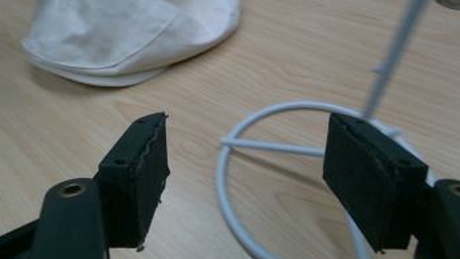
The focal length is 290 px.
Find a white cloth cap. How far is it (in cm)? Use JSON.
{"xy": [136, 11], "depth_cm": 25.6}
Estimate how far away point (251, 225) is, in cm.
16.5
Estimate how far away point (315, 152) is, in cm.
19.7
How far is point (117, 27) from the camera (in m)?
0.253
